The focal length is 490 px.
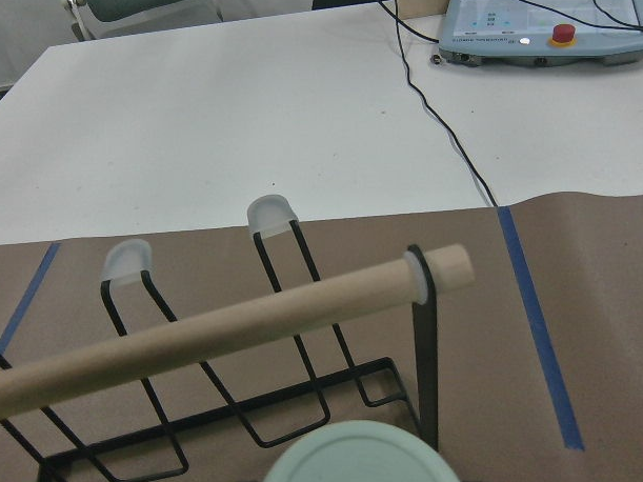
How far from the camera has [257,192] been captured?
630 mm

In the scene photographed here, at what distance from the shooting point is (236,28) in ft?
3.243

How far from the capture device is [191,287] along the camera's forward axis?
39.6 centimetres

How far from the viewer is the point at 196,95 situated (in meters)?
0.827

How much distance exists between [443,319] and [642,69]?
58.0 cm

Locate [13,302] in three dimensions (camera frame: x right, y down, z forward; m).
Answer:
(-0.261, 0.052, 0.416)

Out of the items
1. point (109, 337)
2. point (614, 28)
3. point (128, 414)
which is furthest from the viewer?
point (614, 28)

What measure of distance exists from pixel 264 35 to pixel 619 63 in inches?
24.02

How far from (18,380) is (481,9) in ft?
2.813

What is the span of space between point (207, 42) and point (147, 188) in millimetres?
437

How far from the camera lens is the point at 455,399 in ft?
0.989

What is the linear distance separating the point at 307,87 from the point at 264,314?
0.693 m

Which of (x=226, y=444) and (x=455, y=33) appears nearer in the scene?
(x=226, y=444)

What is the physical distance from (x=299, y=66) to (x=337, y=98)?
0.132 m

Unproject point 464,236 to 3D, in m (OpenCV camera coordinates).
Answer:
(0.114, -0.004, 0.389)

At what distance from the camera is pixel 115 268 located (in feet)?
0.660

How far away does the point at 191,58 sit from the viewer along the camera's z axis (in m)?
0.929

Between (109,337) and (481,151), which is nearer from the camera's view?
(109,337)

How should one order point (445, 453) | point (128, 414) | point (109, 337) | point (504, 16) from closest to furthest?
point (445, 453) < point (128, 414) < point (109, 337) < point (504, 16)

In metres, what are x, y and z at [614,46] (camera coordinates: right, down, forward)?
(0.404, -0.268, 0.669)

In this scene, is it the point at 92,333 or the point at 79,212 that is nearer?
the point at 92,333

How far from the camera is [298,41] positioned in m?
0.904

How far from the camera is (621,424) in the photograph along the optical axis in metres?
0.276
